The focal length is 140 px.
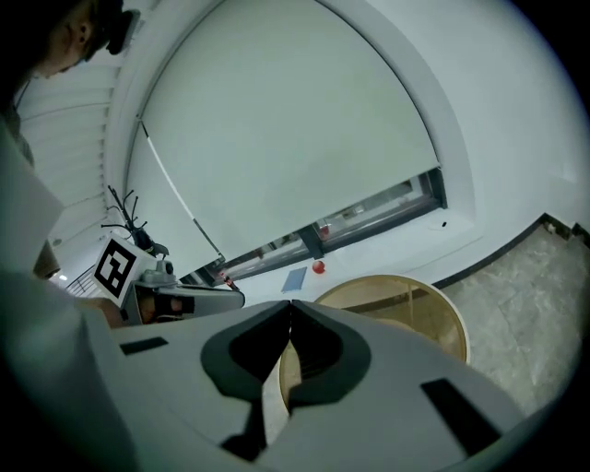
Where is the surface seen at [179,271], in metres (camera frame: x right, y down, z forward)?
(-1.747, 0.555, 1.744)

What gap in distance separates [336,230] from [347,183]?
568 mm

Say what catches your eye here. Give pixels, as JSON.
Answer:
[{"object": "table", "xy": [419, 300]}]

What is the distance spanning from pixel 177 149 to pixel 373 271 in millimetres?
1599

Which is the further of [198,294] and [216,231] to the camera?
[216,231]

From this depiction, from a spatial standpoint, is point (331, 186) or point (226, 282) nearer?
point (331, 186)

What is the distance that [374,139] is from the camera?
1.734 ft

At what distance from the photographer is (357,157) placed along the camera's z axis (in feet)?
1.938

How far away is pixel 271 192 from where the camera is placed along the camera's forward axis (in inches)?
31.42

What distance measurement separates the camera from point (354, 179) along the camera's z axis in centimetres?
64.3

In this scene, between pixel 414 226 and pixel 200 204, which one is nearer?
pixel 414 226

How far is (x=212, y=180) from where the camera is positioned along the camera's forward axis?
86.7 centimetres

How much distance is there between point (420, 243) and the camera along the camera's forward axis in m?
0.558

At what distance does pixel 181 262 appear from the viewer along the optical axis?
61.87 inches

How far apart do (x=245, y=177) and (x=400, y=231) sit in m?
0.994

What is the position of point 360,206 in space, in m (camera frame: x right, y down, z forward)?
(0.573, -0.249, 1.112)

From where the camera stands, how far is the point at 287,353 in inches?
17.63

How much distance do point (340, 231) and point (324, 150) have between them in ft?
1.992
